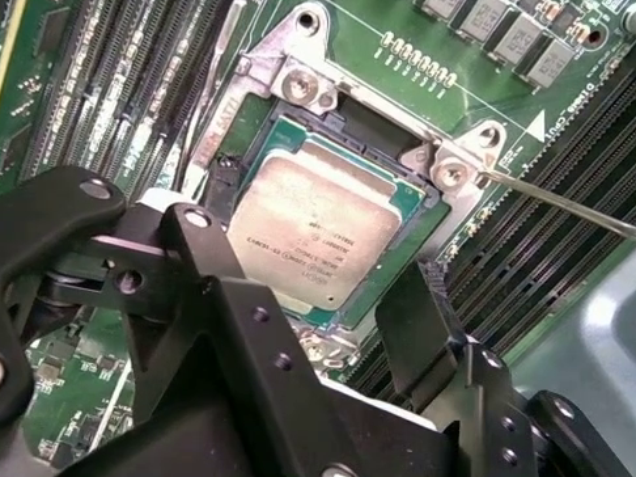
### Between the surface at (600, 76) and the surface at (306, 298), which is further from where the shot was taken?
the surface at (306, 298)

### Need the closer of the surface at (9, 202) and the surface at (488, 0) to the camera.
the surface at (9, 202)

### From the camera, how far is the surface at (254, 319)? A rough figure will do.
8 centimetres

